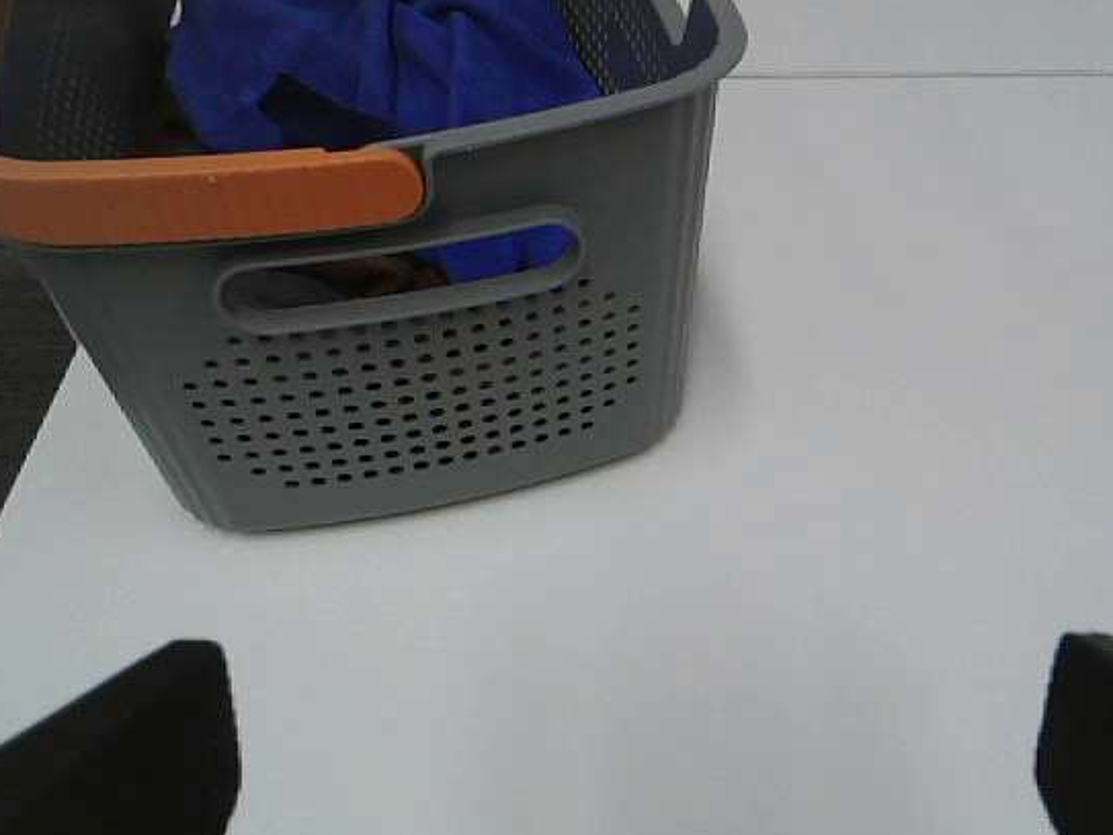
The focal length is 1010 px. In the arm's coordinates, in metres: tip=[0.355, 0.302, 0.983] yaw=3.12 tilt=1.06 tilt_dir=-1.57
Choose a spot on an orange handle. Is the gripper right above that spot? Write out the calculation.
Orange handle: pixel (195, 191)
Spot straight below the gripper: below the picture
Offset right in the picture ≈ -0.127 m
Offset up in the picture ≈ 0.187 m
Picture right, in the arm's axes = (cos(yaw), sin(yaw)) = (cos(3.12), sin(3.12)) = (-1.000, 0.022)
Picture up, in the arm's axes = (-sin(yaw), cos(yaw)) = (-0.022, -1.000)
Move = offset right × picture right + offset up × picture up = -0.127 × (-1.000, 0.022) + 0.187 × (-0.022, -1.000) = (0.123, -0.190) m
Target = tip + move = (0.355, 0.302) + (0.123, -0.190) = (0.478, 0.112) m
Length of the move = √(0.123² + (-0.190)²) = 0.226 m
Lined up (within 0.02 m)? 0.226 ≥ 0.02, so no
